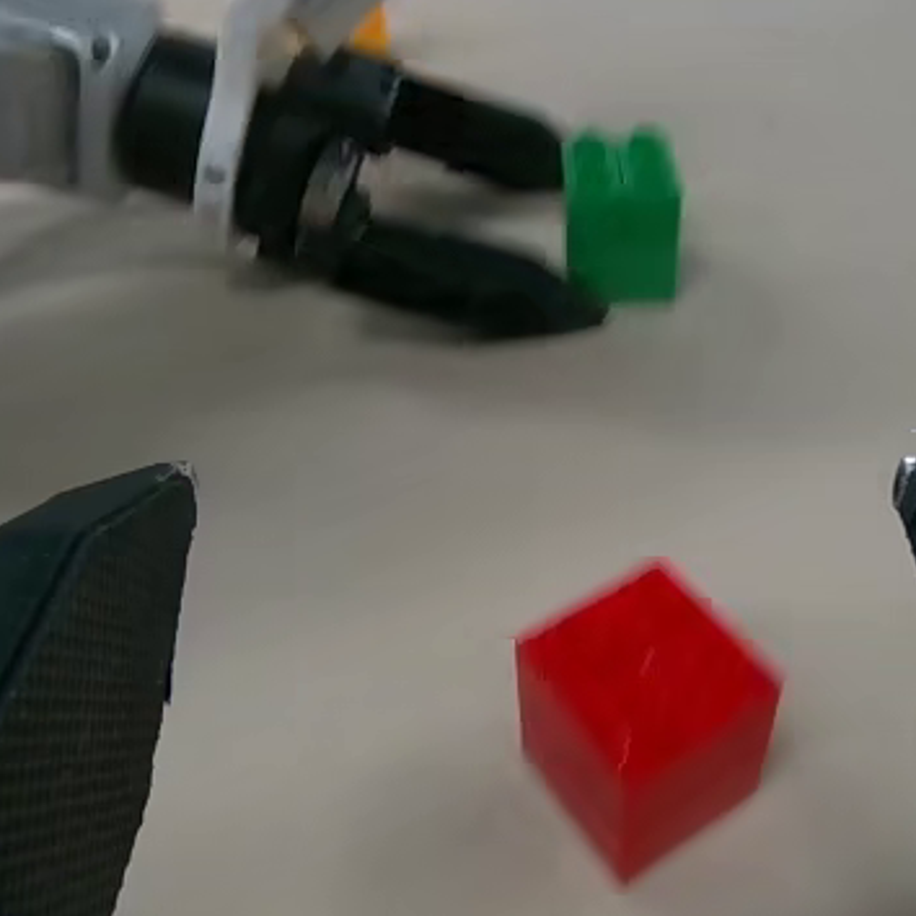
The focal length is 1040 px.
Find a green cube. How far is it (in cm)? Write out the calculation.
Position in the image: (622, 185)
Edge pixels: (622, 146), (626, 301)
Apparent span = sqrt((626 - 622)**2 + (301 - 146)**2) = 155 px
Physical span ~ 4.1 cm
Distance = focal length * physical span / apparent span = 1040 * 4.1 / 155 = 27.5 cm
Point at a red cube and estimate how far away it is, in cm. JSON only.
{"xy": [650, 707], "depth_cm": 15.1}
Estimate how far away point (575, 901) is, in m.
0.165
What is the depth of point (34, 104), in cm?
26.6
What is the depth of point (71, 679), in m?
0.069
